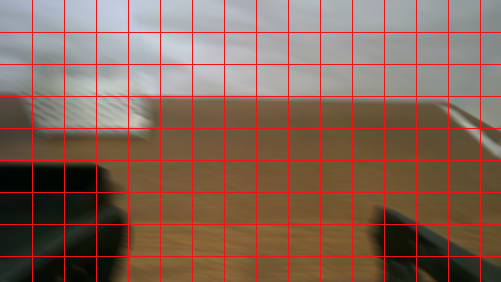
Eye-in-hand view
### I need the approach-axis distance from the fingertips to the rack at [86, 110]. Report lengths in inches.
12.9 inches.

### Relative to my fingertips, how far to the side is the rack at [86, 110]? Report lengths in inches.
Left by 11.1 inches.

